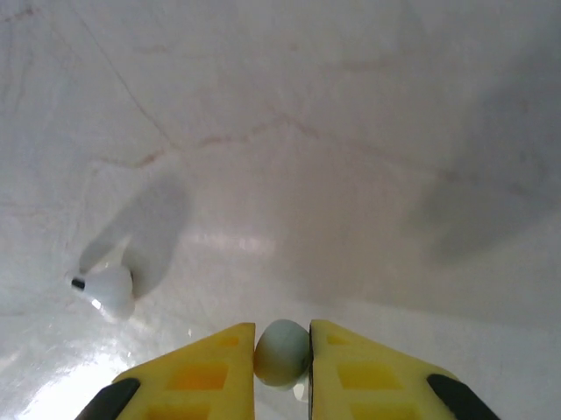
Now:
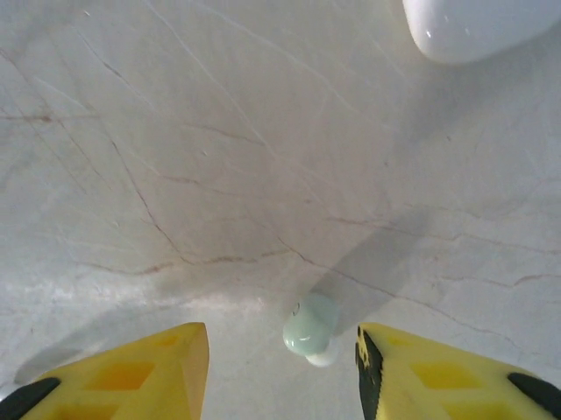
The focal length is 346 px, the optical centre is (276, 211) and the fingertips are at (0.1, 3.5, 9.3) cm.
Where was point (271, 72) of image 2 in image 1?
out of view
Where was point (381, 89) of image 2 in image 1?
out of view
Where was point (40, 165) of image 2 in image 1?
[40, 62]
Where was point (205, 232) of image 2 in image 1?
[186, 109]
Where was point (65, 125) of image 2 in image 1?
[44, 15]
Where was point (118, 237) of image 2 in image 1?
[113, 127]
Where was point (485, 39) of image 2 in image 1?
out of view
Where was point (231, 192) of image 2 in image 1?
[202, 55]
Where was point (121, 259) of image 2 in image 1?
[122, 152]
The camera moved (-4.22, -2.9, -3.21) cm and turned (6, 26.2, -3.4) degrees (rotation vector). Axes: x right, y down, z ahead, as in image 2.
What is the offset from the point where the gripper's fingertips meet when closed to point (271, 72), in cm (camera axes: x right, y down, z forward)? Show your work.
Same point in image 1: out of view, so can't triangulate
Estimated depth: about 10.1 cm
Right of the camera = (x - centre x) * depth / focal length = (271 - 276) * 10.1 / 346 = -0.1 cm
Down from the camera = (y - centre y) * depth / focal length = (72 - 211) * 10.1 / 346 = -4.1 cm
Offset = (right, down, depth) - fingertips = (-0.1, -4.1, 10.1) - (0.1, 3.5, 9.3) = (-0.2, -7.6, 0.8) cm
Would the fingertips close on that exact spot? no
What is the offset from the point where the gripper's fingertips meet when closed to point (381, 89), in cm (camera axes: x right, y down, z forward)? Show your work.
Same point in image 1: out of view, so can't triangulate
Estimated depth: about 10.7 cm
Right of the camera = (x - centre x) * depth / focal length = (381 - 276) * 10.7 / 346 = 3.2 cm
Down from the camera = (y - centre y) * depth / focal length = (89 - 211) * 10.7 / 346 = -3.8 cm
Offset = (right, down, depth) - fingertips = (3.2, -3.8, 10.7) - (0.1, 3.5, 9.3) = (3.1, -7.3, 1.4) cm
Would the fingertips close on that exact spot? no
